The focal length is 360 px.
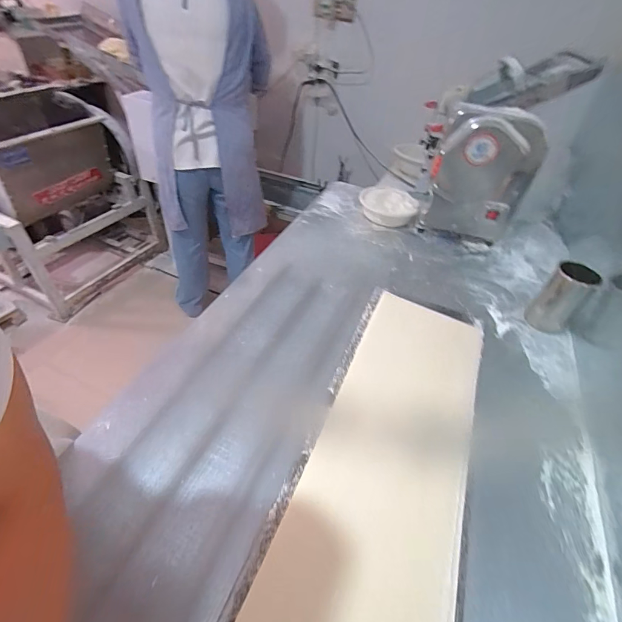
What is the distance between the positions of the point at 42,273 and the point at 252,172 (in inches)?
47.32

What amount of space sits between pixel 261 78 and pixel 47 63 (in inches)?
51.95

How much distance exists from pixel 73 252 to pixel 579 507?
2.527 metres

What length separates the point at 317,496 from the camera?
0.514 meters

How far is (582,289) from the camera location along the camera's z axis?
781 millimetres

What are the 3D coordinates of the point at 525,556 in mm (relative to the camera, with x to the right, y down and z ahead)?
(311, 356, 520)

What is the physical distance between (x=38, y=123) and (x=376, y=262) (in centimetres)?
176.5

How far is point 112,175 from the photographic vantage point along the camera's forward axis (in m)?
1.879

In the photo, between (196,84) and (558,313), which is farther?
(196,84)

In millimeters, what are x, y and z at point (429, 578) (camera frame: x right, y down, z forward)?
(142, 318, 427)

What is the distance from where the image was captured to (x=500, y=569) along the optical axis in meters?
0.511

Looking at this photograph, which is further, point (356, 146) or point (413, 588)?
point (356, 146)

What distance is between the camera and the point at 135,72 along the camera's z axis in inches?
58.79

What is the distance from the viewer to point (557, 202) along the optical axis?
1.287 meters

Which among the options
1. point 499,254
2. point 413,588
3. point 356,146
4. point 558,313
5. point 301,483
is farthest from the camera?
point 356,146

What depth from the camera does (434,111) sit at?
1.203m

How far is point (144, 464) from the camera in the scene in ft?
1.825

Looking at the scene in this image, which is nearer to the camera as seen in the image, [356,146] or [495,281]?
[495,281]

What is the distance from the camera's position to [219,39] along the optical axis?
1184 mm

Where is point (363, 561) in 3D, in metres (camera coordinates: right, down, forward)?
(0.064, 0.308, 0.441)

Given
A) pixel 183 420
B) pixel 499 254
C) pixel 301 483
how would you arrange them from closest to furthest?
pixel 301 483
pixel 183 420
pixel 499 254

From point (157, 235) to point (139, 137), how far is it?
25.21 inches

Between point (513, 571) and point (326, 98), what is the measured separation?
1835 millimetres
